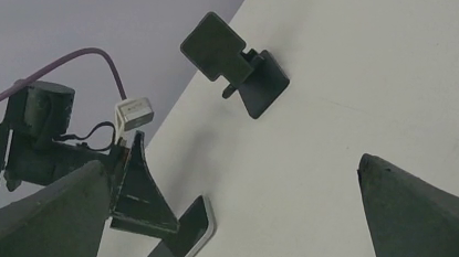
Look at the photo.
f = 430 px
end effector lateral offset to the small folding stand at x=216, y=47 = 2.8 centimeters to the left
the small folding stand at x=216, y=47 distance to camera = 55.4 centimeters
